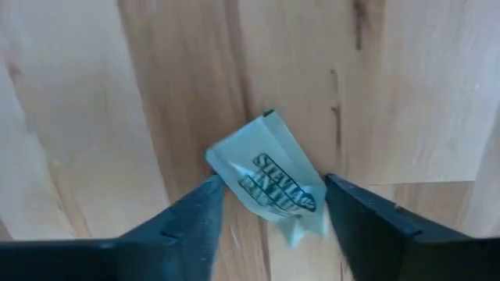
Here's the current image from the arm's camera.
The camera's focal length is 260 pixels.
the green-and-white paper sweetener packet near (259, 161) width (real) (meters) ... 0.03
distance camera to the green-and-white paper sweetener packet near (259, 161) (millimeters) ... 93
